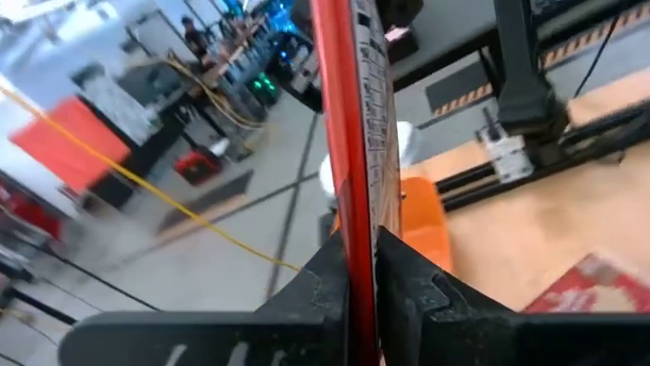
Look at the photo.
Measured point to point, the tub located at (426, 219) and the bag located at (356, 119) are 0.573m apart.
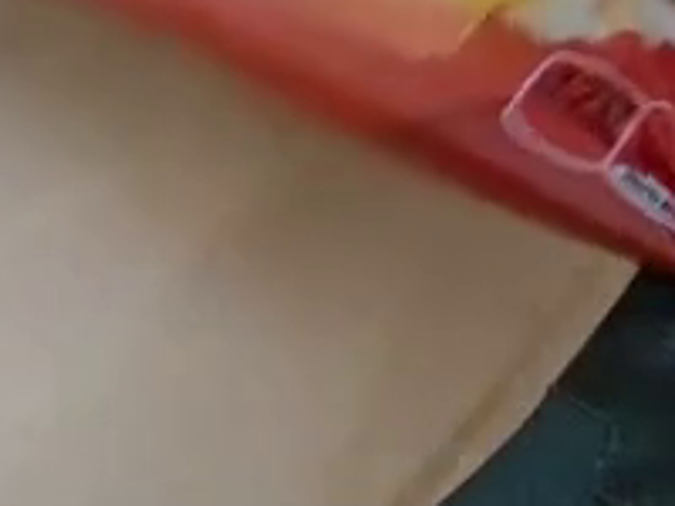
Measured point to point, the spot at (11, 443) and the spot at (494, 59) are 0.093m apart.
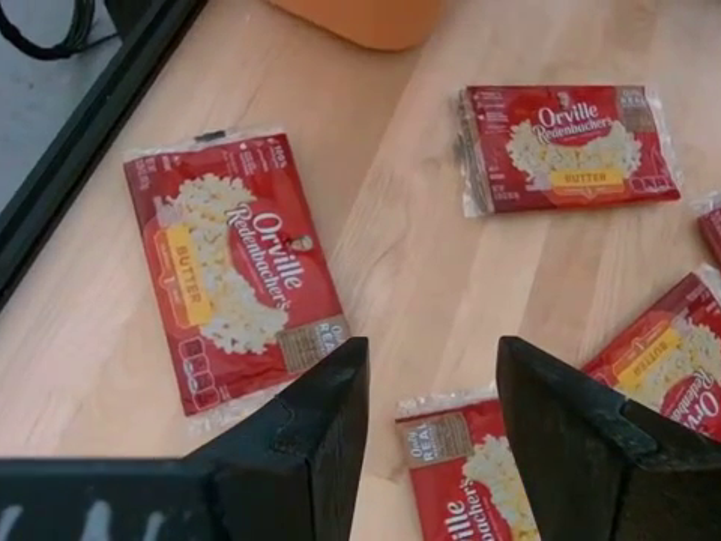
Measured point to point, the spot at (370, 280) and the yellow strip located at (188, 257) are 0.113m apart.
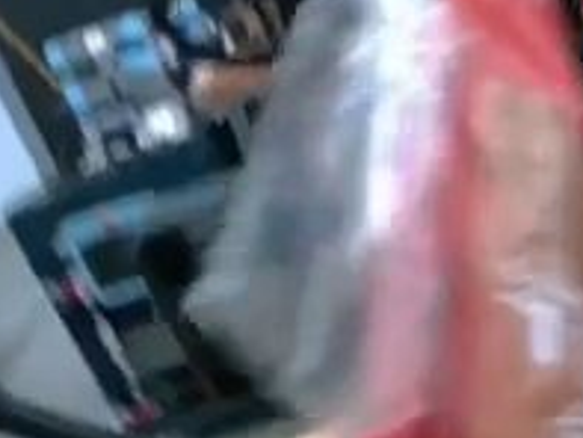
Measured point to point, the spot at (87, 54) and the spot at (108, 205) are 0.393m apart.
